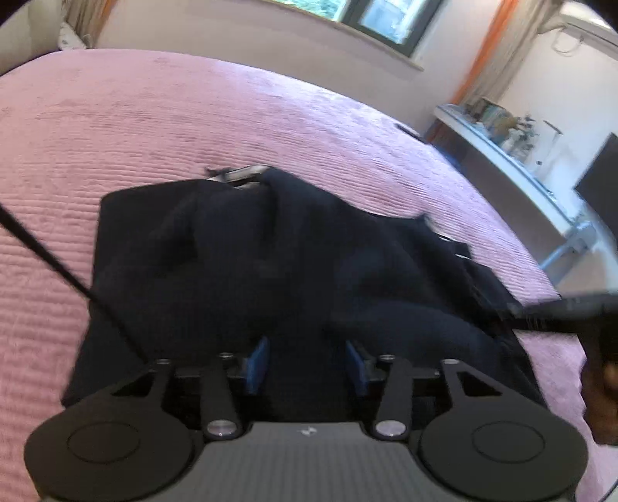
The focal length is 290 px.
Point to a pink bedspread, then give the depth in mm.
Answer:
(192, 116), 390 mm

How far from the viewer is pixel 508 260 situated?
0.53 m

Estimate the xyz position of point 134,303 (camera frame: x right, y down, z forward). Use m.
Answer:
(-0.089, 0.017, 0.130)

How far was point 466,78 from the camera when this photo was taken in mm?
1650

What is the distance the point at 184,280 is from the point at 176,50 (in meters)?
1.86

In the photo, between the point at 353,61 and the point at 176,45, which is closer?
the point at 176,45

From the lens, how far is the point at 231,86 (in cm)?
59.9

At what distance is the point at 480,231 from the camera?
0.56 m

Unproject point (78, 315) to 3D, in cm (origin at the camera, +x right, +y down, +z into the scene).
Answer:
(-14.1, 2.7, 13.5)

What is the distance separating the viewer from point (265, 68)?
4.817 feet

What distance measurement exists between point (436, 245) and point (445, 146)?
2275 mm

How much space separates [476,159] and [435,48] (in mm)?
983

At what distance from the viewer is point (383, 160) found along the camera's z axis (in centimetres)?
58.1

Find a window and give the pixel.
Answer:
(386,19)

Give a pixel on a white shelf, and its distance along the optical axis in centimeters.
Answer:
(501, 155), 131.4 centimeters

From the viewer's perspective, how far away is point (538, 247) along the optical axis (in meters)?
1.52

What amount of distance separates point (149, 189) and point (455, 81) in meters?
2.43

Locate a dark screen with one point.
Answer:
[603, 181]

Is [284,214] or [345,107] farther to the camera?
[345,107]

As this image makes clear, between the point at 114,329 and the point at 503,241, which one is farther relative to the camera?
the point at 503,241

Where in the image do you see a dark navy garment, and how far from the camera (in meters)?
[239, 262], 0.156 meters

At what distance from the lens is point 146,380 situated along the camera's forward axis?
7.9 centimetres
